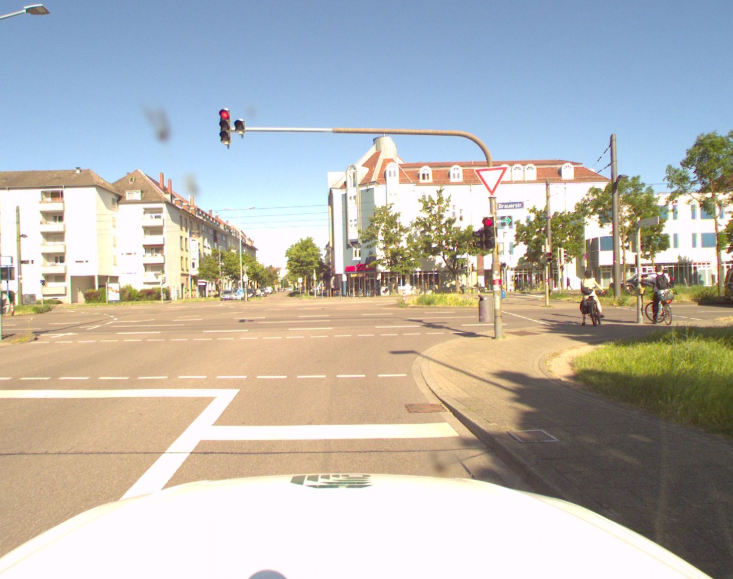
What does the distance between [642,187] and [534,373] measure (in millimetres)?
31887

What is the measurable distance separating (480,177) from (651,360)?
21.7ft

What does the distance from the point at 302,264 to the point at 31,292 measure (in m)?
37.3

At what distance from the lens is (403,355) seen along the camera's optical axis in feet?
35.1

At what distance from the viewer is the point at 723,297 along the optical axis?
906 inches

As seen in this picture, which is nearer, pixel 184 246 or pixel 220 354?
pixel 220 354

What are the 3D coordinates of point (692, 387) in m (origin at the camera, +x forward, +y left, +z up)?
(5.67, -3.53, -1.06)

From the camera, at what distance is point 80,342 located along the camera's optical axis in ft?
45.4

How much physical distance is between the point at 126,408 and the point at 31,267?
65696 millimetres

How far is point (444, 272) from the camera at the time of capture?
6320cm

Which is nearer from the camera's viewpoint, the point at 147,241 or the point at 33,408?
the point at 33,408

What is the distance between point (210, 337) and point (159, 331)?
340cm

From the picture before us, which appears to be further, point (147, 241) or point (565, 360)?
point (147, 241)

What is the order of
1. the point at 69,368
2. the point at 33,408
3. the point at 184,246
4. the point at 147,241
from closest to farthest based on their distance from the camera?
the point at 33,408 < the point at 69,368 < the point at 147,241 < the point at 184,246

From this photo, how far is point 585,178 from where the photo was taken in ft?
214

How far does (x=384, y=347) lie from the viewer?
39.1 ft

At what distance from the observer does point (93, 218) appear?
5906 centimetres

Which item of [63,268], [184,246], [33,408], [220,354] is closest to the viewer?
[33,408]

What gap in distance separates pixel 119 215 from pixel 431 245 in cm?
4368

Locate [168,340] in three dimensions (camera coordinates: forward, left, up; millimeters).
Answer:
(13939, 5913, -1491)

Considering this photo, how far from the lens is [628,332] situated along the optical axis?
1333 centimetres

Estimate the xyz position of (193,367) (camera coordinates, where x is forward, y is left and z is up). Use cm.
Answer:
(919, 339, -150)

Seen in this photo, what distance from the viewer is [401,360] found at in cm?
1005
